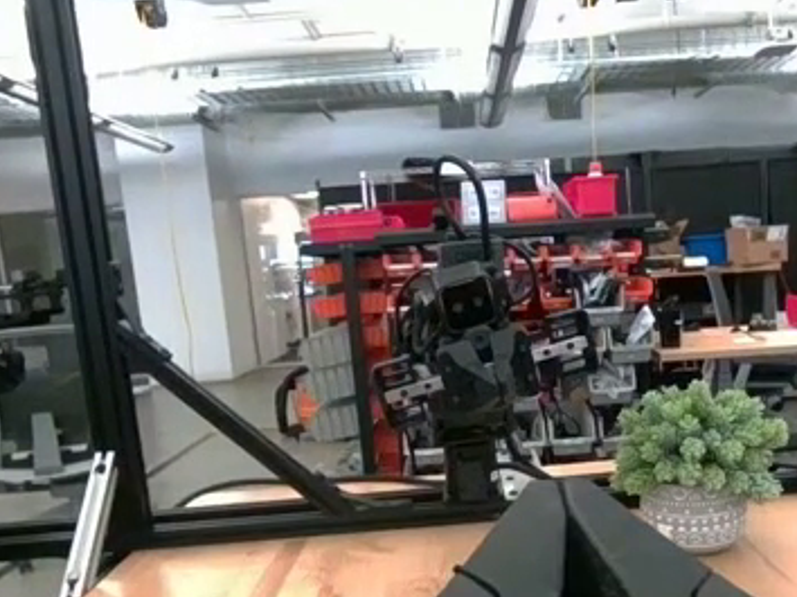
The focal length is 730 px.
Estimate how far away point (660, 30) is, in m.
4.49
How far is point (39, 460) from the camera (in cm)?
287.8
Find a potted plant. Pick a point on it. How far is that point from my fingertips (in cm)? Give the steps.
Where the fingertips would meet: pixel (556, 507), depth ~ 10.9 cm
Potted plant: pixel (703, 438), depth ~ 59.9 cm
Ahead = object depth - fingertip depth = 59.9 - 10.9 = 49.0 cm
Right of the fingertips ~ 16.9 cm
Down from the fingertips ~ 2.7 cm
Distance = sqrt(ahead**2 + right**2 + down**2) = sqrt(49.0**2 + 16.9**2 + 2.7**2) = 51.9 cm
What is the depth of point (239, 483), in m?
0.89
